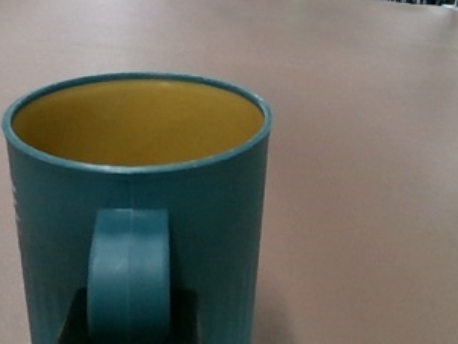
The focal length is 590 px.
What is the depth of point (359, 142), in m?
0.45
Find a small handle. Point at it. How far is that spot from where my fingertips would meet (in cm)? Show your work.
Where the fingertips would meet: at (135, 323), depth ≈ 16.4 cm
Small handle: at (128, 288), depth ≈ 12.4 cm
Forward = object depth − fingertip depth = 12.4 − 16.4 = -4.0 cm
Right of the fingertips ≈ 0.1 cm
Down from the fingertips ≈ -2.3 cm
Total distance = √(forward² + right² + down²) = √((-4.0)² + 0.1² + (-2.3)²) = 4.6 cm
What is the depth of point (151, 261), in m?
0.13
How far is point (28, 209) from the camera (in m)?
0.16
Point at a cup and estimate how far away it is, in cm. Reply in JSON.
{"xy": [139, 169], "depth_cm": 14.1}
